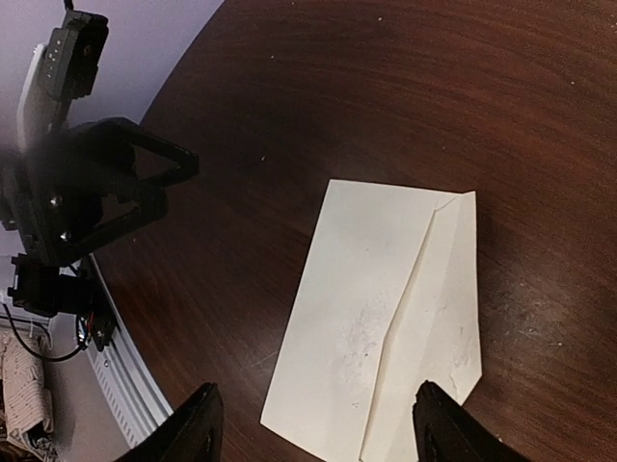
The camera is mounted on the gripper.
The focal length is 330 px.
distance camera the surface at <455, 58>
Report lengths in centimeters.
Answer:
It's about 24.5cm away.
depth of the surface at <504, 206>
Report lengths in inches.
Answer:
Estimated at 7.8in.
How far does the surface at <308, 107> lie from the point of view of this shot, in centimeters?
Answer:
31.5cm.
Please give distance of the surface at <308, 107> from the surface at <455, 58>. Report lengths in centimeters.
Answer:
It's about 15.1cm.
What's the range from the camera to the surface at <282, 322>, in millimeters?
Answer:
The depth is 264mm.
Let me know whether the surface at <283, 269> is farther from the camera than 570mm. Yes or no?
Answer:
no
